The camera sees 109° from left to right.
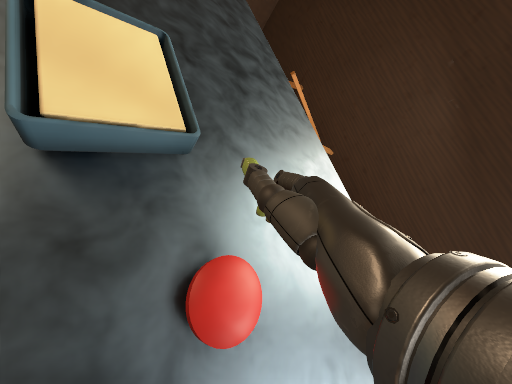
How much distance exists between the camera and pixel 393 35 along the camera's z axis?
1336mm

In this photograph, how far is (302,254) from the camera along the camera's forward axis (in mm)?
95

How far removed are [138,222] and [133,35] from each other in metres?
0.228

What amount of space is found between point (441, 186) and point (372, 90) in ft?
2.872

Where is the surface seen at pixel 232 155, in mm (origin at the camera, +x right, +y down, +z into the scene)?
(-36, -57, 282)

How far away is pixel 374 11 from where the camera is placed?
1.405m

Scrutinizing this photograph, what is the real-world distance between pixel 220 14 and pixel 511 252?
6.063 ft

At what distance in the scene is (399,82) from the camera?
133.8 centimetres

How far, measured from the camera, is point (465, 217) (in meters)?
1.164

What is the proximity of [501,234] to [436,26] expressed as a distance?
1.346 meters

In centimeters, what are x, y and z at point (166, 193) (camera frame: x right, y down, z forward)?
(-9.8, 0.2, 20.0)

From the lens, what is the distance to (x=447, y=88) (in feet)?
3.819

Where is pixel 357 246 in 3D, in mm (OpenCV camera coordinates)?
(40, 21, 72)

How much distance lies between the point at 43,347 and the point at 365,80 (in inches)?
78.90

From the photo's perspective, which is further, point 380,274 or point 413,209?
point 413,209

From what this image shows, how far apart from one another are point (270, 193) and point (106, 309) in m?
0.152

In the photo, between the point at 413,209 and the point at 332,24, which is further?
the point at 332,24

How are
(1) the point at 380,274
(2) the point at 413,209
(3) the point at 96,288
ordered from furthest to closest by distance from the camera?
1. (2) the point at 413,209
2. (3) the point at 96,288
3. (1) the point at 380,274

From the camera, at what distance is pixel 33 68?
0.568 feet

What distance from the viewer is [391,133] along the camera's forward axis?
1405 mm

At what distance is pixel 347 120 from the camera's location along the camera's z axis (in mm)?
1635

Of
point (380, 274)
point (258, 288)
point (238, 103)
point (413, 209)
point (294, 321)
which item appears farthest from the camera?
point (413, 209)

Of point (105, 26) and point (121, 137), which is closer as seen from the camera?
point (121, 137)
